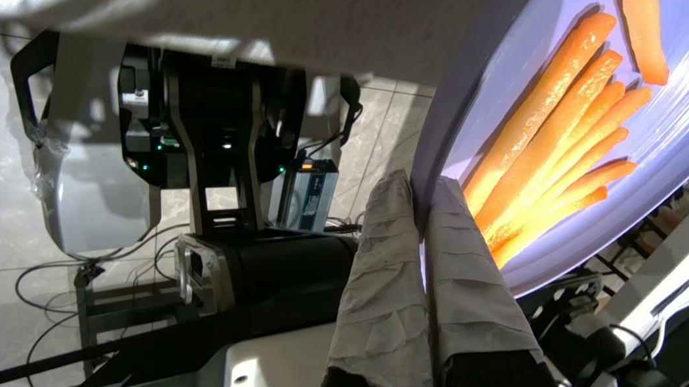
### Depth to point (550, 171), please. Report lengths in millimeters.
163

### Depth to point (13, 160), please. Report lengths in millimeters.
949

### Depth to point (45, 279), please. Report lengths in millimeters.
1146

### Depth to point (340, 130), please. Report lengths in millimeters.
919

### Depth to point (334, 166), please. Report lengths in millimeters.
926

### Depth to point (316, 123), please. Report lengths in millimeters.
881

